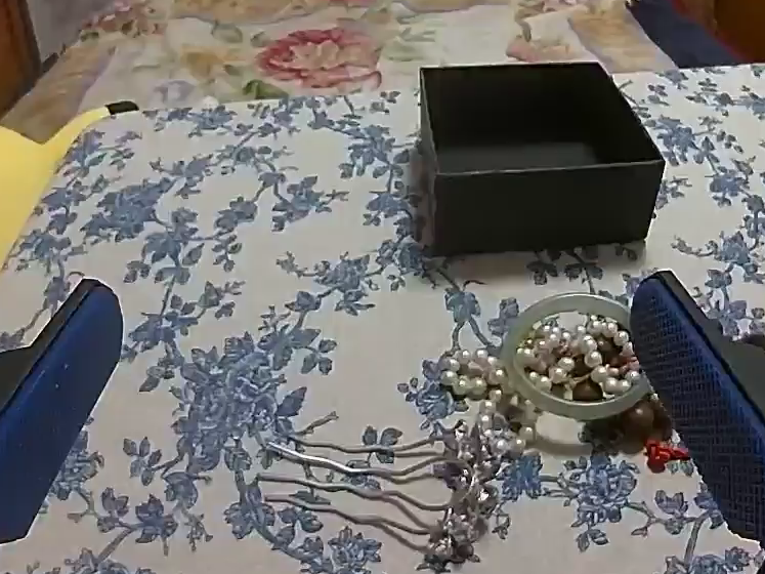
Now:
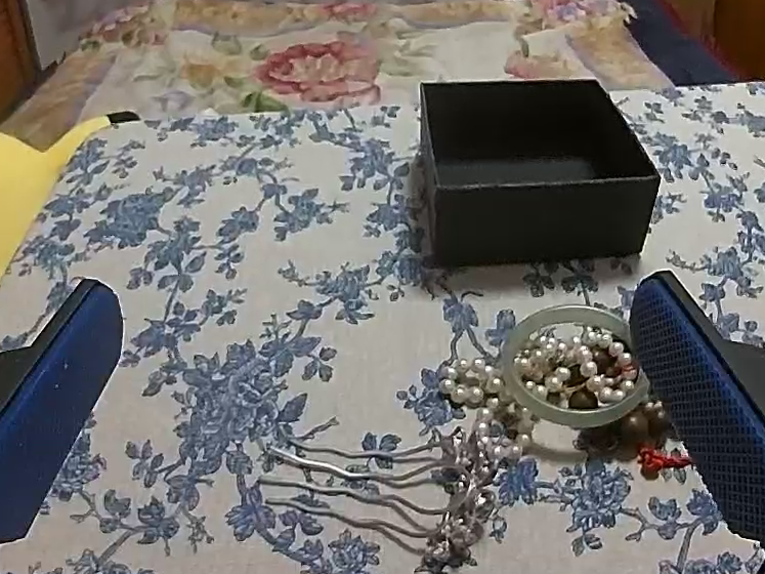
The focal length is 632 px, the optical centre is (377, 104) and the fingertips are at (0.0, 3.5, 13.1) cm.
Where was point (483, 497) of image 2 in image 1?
[485, 492]
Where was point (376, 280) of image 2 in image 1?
[376, 269]
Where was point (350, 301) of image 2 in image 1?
[350, 292]
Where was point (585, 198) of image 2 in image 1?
[588, 183]
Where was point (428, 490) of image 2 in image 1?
[430, 485]
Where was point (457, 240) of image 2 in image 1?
[458, 228]
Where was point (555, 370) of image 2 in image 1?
[559, 360]
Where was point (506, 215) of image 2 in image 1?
[508, 202]
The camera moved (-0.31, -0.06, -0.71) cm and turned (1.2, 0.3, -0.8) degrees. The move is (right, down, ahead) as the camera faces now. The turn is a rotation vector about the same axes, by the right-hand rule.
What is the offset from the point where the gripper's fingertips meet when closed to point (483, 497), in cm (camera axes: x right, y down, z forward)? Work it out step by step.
Match in image 1: (485, 492)
Lens distortion: too large to triangulate
Estimated depth ≈ 20.9 cm
Right of the camera ≈ 4.1 cm
Down from the camera ≈ 15.3 cm
From the fingertips = (right, down, depth) - fingertips = (4.1, 15.3, 20.9) - (0.0, 3.5, 13.1) = (4.1, 11.8, 7.8) cm
Would closing now pinch that exact spot? no
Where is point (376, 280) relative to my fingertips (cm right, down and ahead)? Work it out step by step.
Match in image 1: (376, 269)
Lens distortion: small
With the camera's turn undone = (376, 269) rotated by (-1.2, -0.3, 0.8) degrees = (370, 283)
Shift in x = 370 - 376 = -6 px, too small to triangulate
Estimated depth ≈ 34.7 cm
Right of the camera ≈ 0.0 cm
Down from the camera ≈ 9.9 cm
From the fingertips = (right, down, depth) - fingertips = (0.0, 9.9, 34.7) - (0.0, 3.5, 13.1) = (0.0, 6.4, 21.6) cm
Would closing now pinch that exact spot? no
